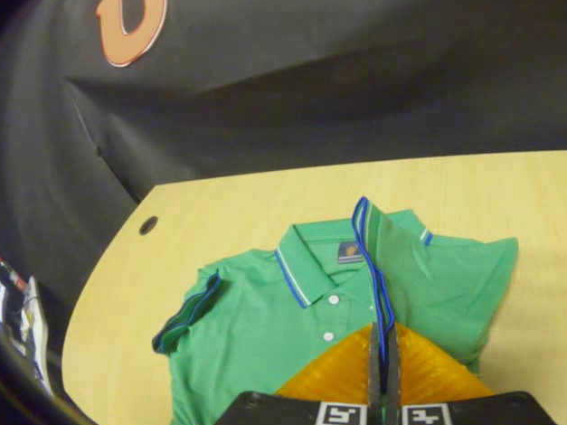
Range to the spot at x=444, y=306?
about 200 millimeters

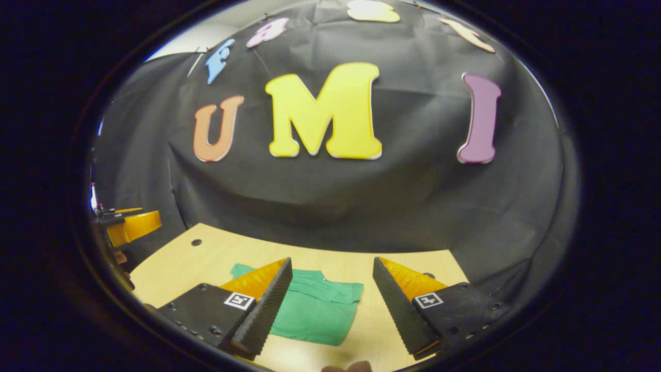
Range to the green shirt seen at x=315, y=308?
about 293 millimeters

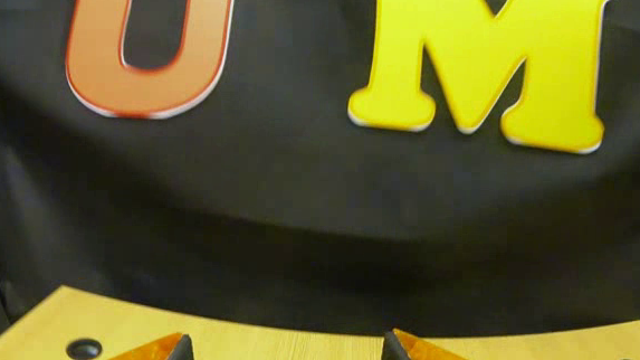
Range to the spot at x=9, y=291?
about 471 millimeters

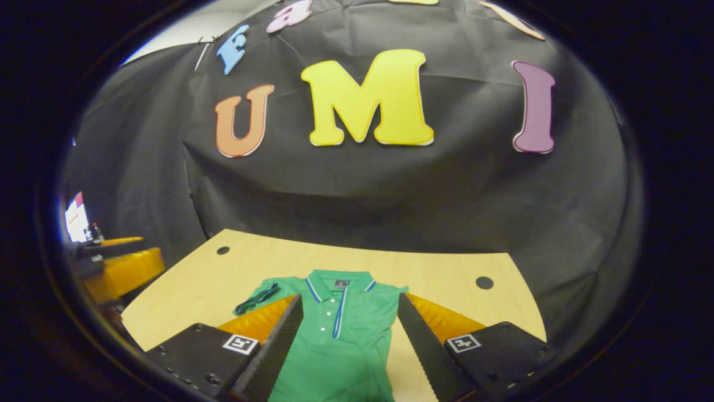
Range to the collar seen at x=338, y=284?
about 440 millimeters

